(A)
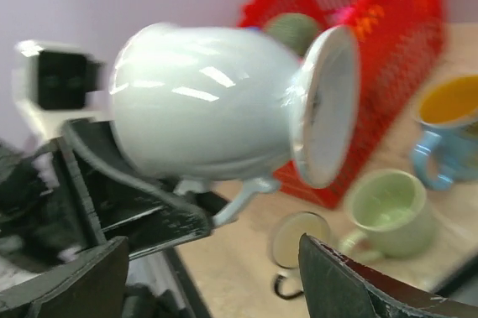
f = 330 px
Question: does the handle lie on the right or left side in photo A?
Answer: Right

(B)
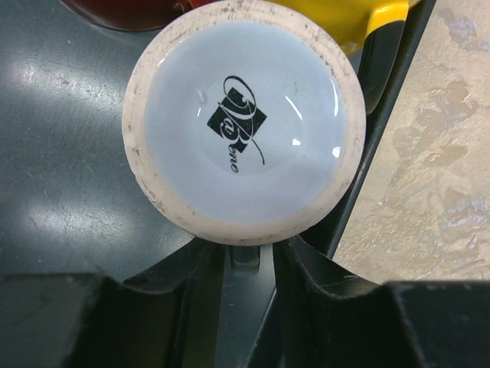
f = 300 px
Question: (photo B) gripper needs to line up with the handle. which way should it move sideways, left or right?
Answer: Right

